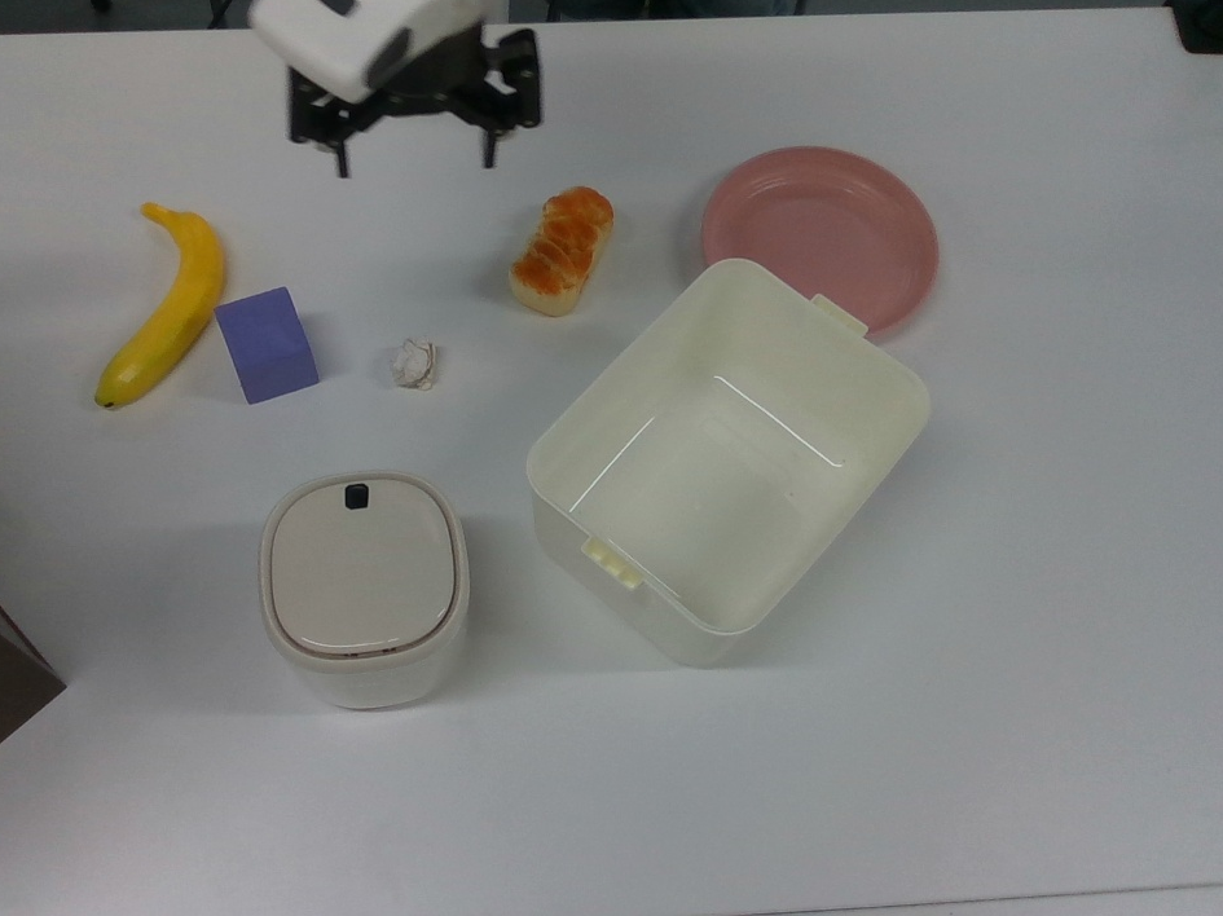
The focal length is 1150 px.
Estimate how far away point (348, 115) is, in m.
0.673
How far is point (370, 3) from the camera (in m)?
0.531
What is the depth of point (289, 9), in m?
0.535
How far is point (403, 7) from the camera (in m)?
0.531
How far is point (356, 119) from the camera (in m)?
0.667
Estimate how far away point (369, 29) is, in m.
0.531
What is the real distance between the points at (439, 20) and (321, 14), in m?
0.057
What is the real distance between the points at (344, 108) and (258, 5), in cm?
13.9
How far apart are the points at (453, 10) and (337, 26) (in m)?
0.060
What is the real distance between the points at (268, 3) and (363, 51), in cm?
5.2
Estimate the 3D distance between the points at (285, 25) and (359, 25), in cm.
3.5
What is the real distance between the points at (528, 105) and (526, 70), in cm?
3.3
